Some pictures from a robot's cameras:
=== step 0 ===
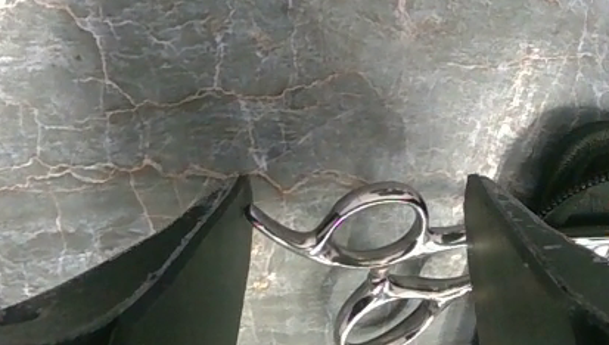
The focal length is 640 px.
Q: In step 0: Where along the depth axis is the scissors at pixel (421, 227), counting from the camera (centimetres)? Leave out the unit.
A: 17.0
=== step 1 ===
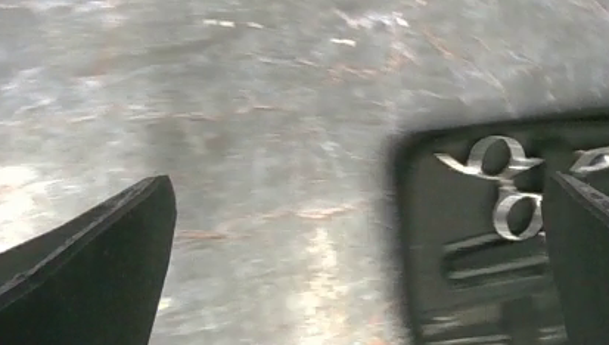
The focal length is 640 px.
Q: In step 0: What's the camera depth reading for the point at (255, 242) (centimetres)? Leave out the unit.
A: 16.1
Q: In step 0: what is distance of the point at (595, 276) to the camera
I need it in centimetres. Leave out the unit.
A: 8.7
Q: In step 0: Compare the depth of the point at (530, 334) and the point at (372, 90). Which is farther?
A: point at (372, 90)
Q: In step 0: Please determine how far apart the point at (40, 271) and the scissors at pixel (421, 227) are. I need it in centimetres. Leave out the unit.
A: 9.2
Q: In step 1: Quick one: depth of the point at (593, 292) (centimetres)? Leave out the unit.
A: 11.6
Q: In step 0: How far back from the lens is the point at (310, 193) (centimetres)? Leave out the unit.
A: 16.0
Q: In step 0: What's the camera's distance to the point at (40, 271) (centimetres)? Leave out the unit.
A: 15.1
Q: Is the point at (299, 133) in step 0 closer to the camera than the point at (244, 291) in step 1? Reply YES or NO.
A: YES.
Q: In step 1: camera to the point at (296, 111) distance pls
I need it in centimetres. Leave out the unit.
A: 31.1
